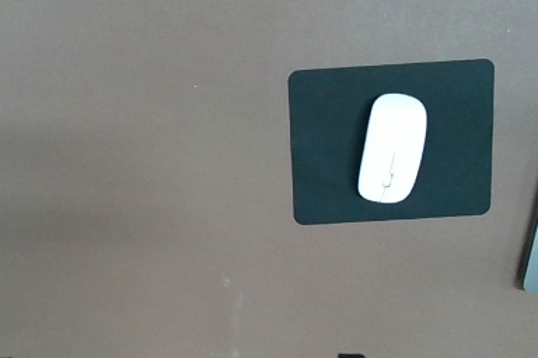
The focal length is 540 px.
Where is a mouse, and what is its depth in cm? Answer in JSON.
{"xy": [397, 126], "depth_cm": 53.7}
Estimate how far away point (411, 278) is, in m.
0.586
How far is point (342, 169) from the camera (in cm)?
56.5
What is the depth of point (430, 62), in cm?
54.3
